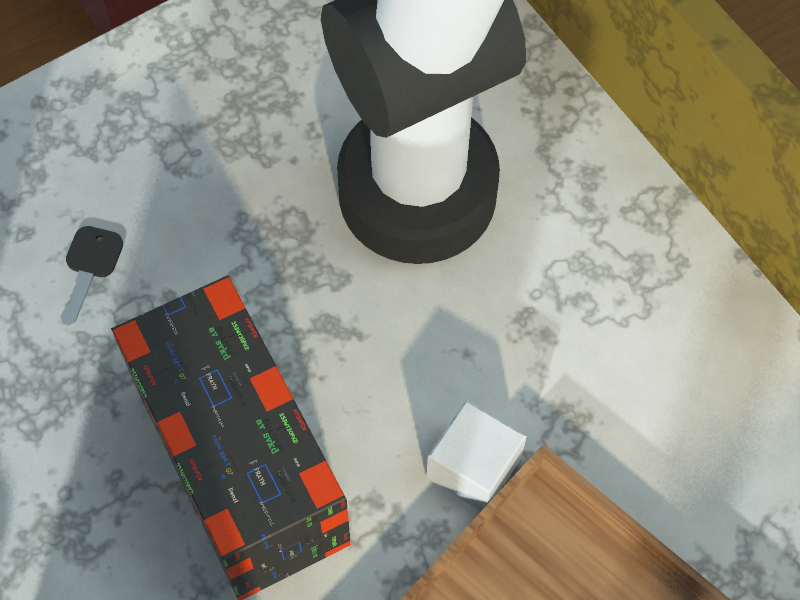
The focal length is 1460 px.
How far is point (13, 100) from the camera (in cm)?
83.2
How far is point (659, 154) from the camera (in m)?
0.82
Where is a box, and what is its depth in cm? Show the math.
Pixel: (235, 437)
Edge pixels: (172, 300), (301, 569)
Span in pixels = sqrt((301 - 172)**2 + (569 - 300)**2) = 298 px
True span ~ 14.4 cm
Distance = focal length * true span / span in pixels = 1460 * 14.4 / 298 = 70.6 cm
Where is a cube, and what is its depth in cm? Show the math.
Pixel: (475, 456)
Edge pixels: (452, 492), (498, 419)
Span in pixels = sqrt((498 - 452)**2 + (492 - 419)**2) = 86 px
True span ~ 4.4 cm
Distance = focal length * true span / span in pixels = 1460 * 4.4 / 86 = 74.7 cm
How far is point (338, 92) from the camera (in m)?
0.83
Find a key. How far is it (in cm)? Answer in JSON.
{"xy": [89, 264], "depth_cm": 78.4}
